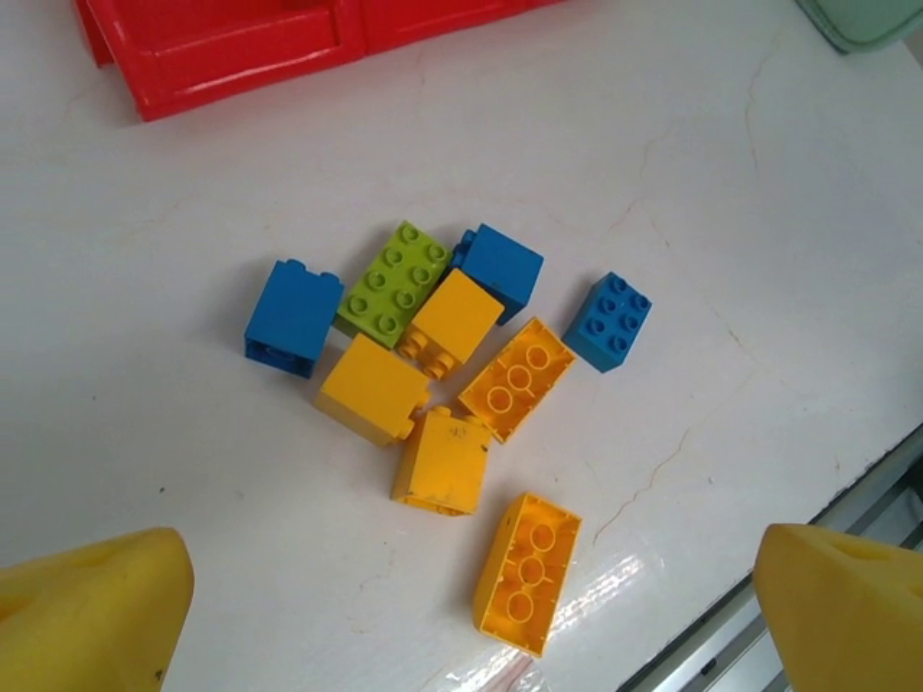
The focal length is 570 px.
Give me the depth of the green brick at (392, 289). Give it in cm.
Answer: 27.7cm
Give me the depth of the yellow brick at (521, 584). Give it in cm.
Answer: 25.2cm
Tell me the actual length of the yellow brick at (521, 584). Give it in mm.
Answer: 62mm
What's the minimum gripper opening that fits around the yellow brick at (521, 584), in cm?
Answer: 3.5cm
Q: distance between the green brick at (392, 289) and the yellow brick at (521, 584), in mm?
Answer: 149mm
